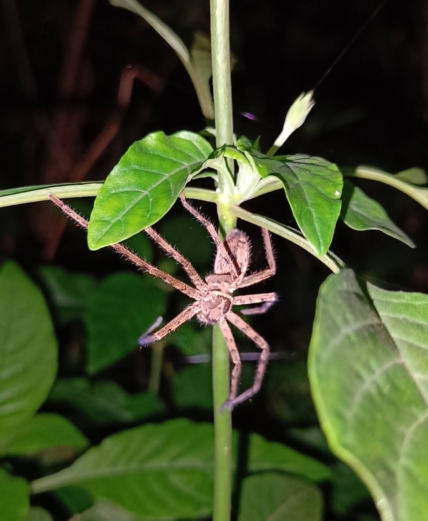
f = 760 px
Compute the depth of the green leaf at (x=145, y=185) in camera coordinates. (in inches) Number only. 7.2
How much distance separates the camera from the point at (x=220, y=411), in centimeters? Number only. 21.6
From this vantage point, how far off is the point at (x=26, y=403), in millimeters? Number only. 262
